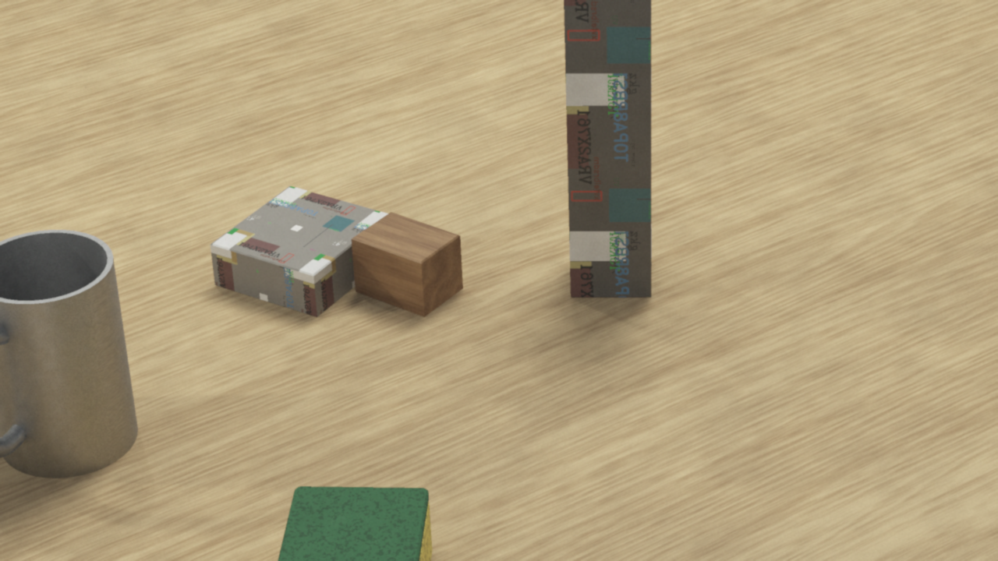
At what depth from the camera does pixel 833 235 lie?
1407mm

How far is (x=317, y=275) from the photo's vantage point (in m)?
1.337

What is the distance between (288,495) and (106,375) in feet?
0.372

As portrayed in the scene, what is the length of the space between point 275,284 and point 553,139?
0.257 metres

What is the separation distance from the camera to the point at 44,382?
3.910 ft

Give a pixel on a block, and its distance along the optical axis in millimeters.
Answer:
[407, 263], 1332 millimeters

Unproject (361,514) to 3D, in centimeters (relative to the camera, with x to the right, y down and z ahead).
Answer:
(-6.7, 11.3, 112.3)

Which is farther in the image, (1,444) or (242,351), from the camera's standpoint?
(242,351)

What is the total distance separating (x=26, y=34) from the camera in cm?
169.2

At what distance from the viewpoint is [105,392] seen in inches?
47.69

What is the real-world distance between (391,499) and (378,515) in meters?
0.014

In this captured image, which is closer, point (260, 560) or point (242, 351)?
point (260, 560)

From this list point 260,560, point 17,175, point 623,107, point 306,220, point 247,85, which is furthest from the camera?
point 247,85

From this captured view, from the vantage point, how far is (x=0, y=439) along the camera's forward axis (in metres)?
1.202

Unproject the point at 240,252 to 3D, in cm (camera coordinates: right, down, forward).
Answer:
(-15.1, -1.7, 135.8)

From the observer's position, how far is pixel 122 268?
140.5 centimetres

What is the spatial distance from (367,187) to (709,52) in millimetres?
292

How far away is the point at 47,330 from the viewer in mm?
1176
